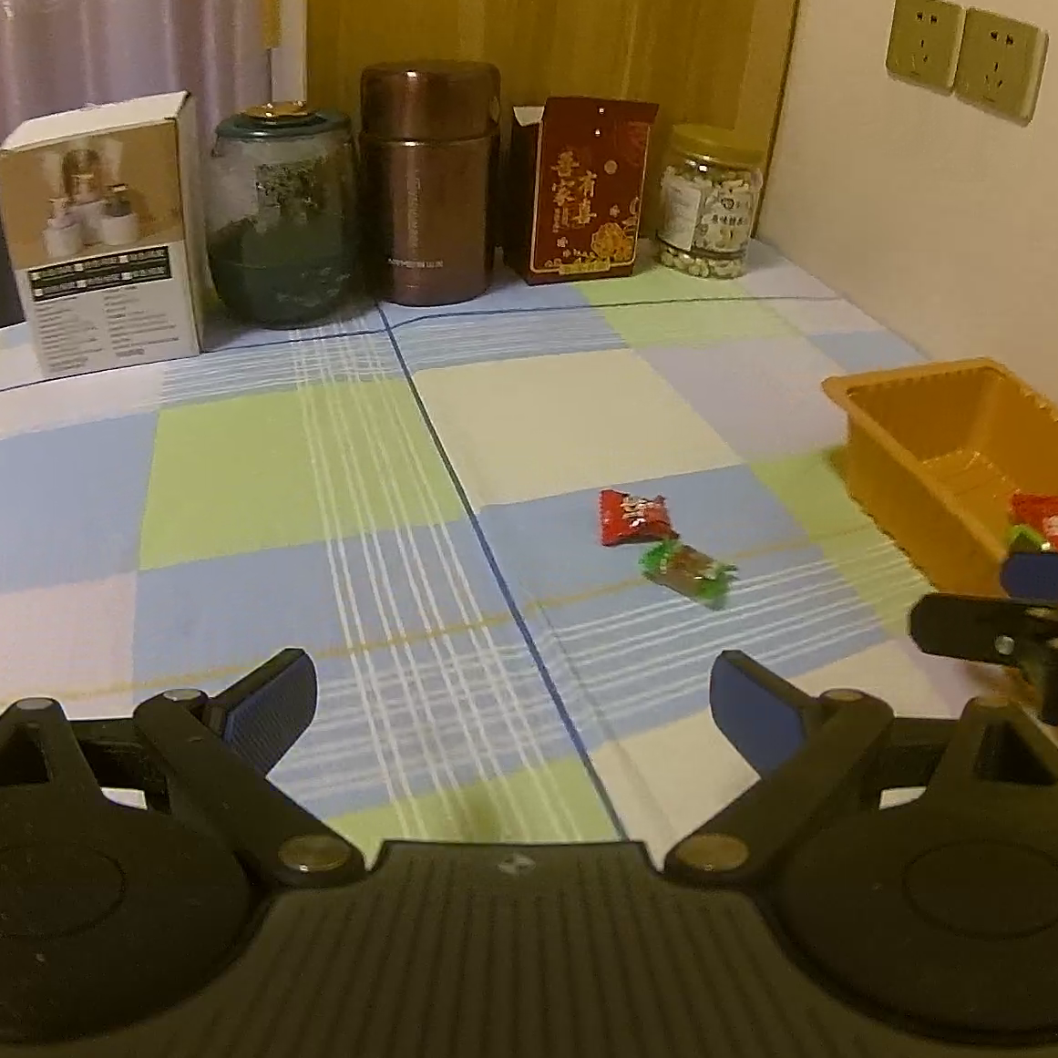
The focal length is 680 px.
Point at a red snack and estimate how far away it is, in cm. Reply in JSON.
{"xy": [631, 518], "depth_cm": 34.1}
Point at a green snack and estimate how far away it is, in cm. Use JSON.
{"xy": [671, 563], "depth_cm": 31.9}
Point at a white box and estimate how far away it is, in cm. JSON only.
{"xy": [99, 185], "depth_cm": 35.2}
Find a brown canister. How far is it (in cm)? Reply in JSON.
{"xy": [428, 115], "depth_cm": 44.4}
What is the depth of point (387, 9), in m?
0.450
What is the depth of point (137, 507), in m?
0.336
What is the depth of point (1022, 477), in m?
0.395
